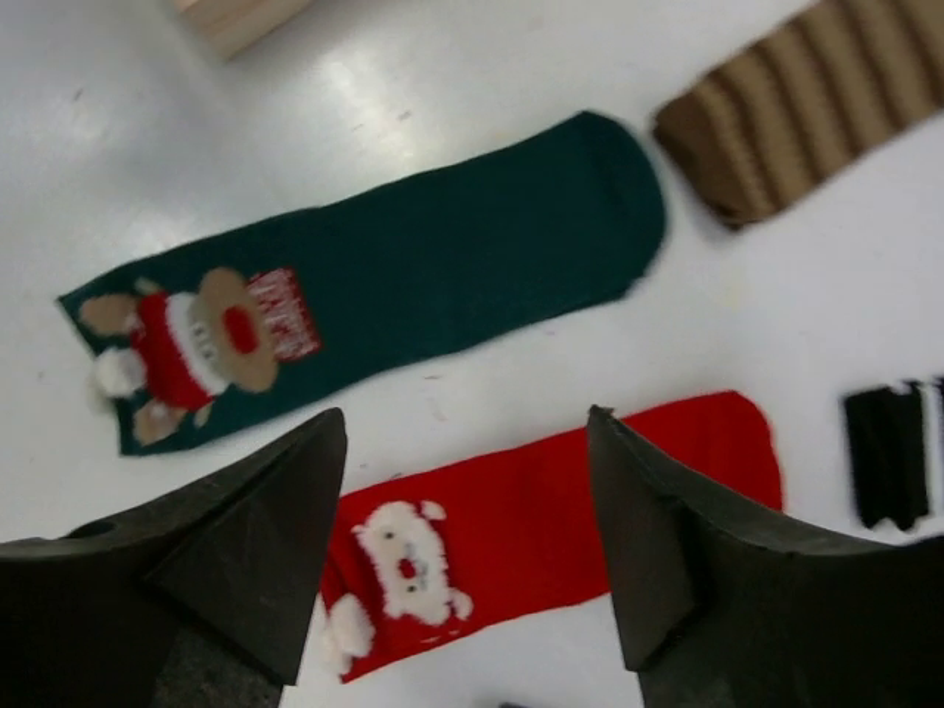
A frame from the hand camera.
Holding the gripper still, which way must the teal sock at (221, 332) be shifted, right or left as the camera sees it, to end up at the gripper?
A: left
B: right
B
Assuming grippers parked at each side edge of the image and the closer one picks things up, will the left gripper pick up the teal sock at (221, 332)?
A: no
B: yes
B
